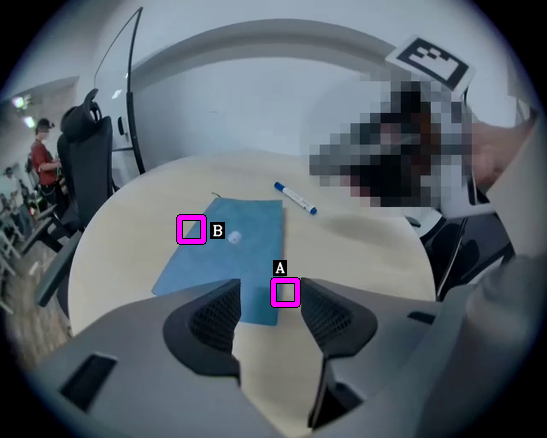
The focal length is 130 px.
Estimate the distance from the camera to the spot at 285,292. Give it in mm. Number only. 144
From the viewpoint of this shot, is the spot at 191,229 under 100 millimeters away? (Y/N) N.
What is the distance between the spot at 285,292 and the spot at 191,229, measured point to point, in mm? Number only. 181
